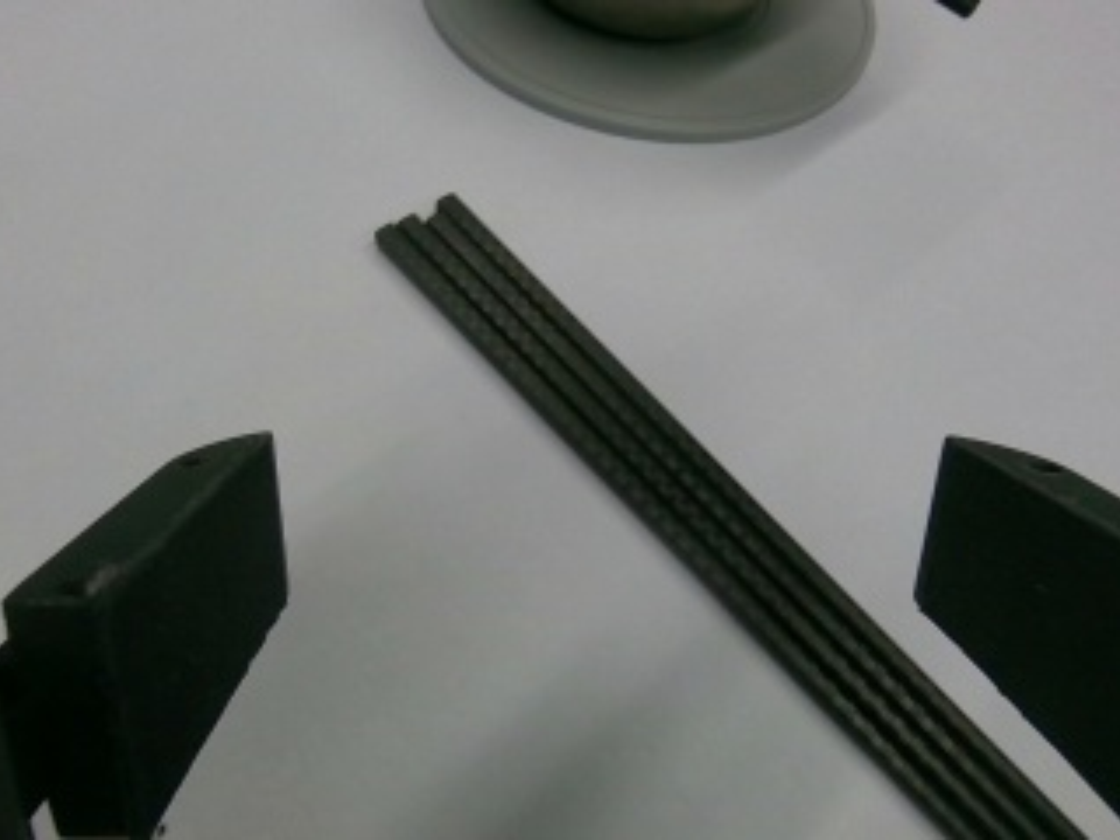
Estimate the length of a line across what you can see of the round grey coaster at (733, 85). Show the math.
Physical size: about 12.6 cm
Edge pixels: (481, 70), (862, 70)
Size in the image = 862 - 481 = 381 px
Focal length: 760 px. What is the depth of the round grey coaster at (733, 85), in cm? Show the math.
Depth = focal length * physical size / size in the image = 760 * 12.6 / 381 = 25.1 cm
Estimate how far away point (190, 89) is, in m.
0.225
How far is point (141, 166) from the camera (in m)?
0.208
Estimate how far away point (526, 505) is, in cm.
17.0
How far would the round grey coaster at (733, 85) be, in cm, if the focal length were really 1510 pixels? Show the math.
Depth = focal length * physical size / size in the image = 1510 * 12.6 / 381 = 49.9 cm
